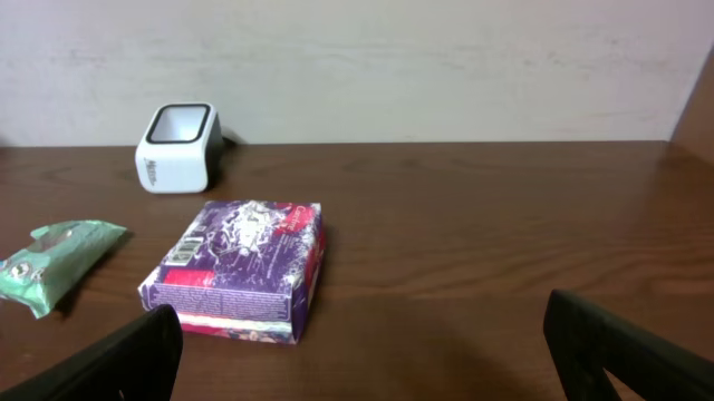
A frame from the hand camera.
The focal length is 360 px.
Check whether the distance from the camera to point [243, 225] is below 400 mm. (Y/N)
Y

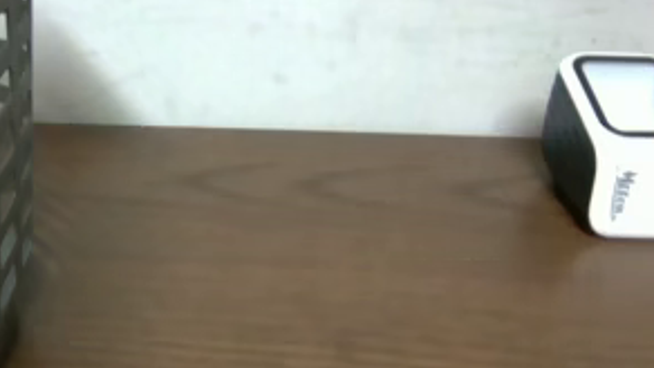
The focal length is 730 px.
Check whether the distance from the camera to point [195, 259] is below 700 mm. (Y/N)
Y

